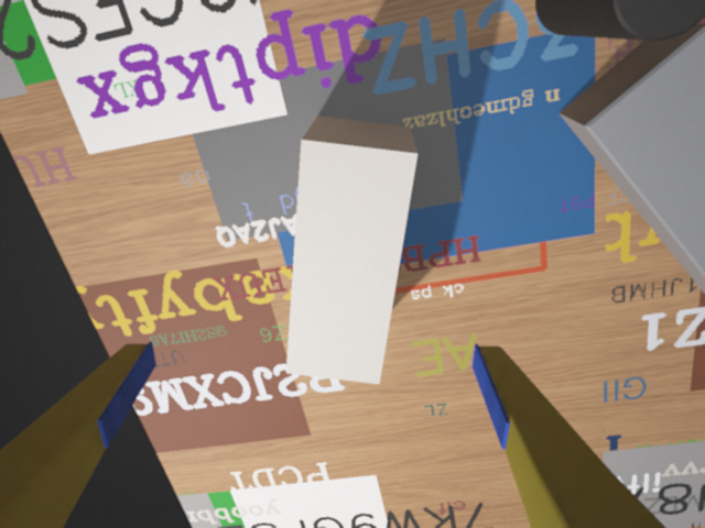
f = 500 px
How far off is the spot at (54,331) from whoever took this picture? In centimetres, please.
145.1
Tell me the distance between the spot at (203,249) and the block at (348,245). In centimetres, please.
10.0
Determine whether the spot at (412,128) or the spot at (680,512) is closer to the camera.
spot at (412,128)
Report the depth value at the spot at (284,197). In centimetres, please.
25.1
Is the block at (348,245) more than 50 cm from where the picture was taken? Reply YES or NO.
NO
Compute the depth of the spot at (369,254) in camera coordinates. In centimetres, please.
20.4
